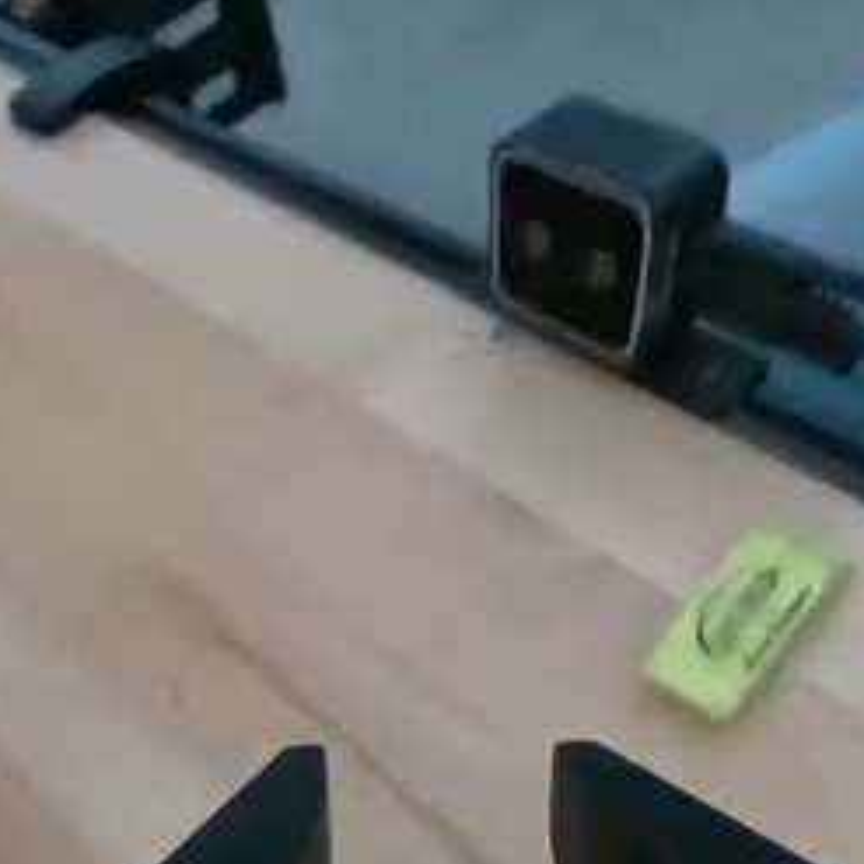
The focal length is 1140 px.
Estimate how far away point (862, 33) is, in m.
1.720
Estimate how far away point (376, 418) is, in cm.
27.8
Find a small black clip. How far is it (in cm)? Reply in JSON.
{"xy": [120, 68], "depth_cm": 38.7}
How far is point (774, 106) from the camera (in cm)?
164.7
